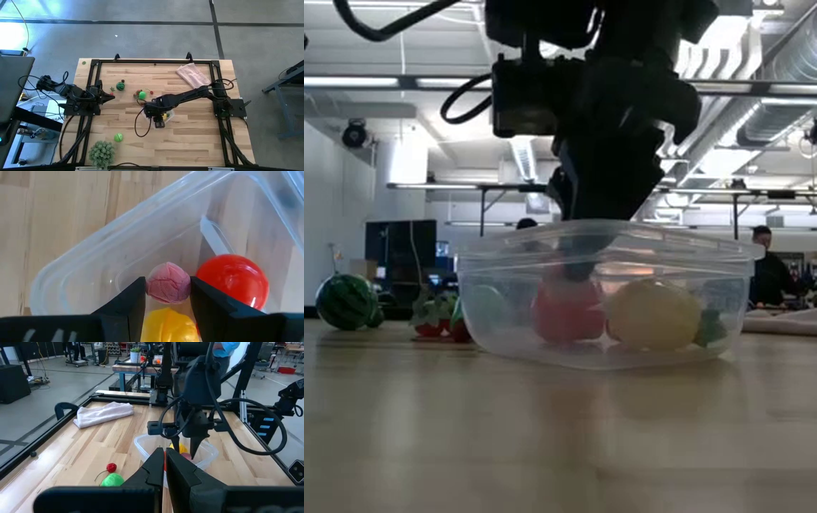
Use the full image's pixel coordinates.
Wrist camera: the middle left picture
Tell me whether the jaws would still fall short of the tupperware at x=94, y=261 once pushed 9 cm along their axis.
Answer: no
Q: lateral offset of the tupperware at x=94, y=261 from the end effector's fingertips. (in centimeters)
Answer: left 6.9
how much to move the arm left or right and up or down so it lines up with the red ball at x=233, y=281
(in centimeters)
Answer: right 4.5, up 0.2
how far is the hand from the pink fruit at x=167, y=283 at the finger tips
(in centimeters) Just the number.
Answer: 1.1
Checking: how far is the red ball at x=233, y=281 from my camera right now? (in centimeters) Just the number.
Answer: 10.8
